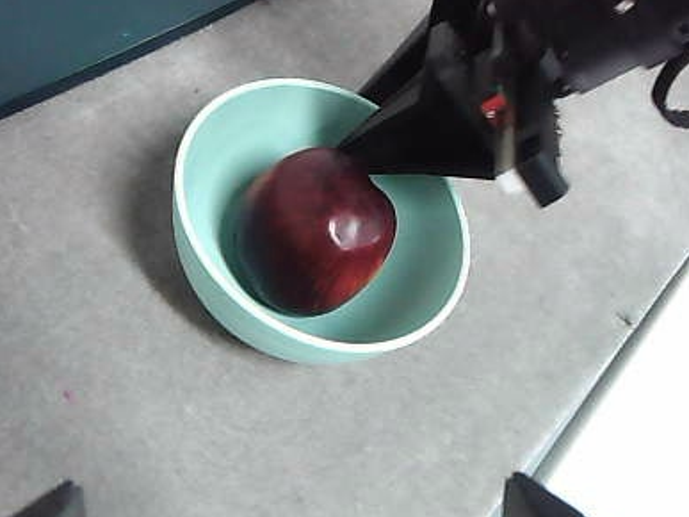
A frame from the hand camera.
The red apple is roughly 6.5 centimeters across.
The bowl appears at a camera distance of 34.2 centimeters.
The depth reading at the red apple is 30.5 centimeters.
